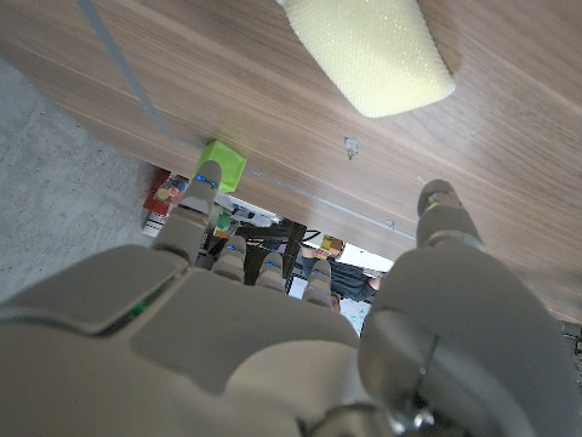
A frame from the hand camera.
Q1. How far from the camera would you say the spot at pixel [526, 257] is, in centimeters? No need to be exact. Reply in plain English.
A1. I'd estimate 39 centimeters.

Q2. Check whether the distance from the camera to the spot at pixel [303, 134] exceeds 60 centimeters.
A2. No.

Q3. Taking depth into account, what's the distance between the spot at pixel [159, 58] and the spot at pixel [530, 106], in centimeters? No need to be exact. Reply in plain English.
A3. Around 33 centimeters, point to point.

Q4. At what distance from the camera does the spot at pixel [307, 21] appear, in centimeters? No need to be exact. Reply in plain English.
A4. Maybe 16 centimeters.

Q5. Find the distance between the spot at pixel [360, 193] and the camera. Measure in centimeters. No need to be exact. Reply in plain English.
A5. 40 centimeters or so.

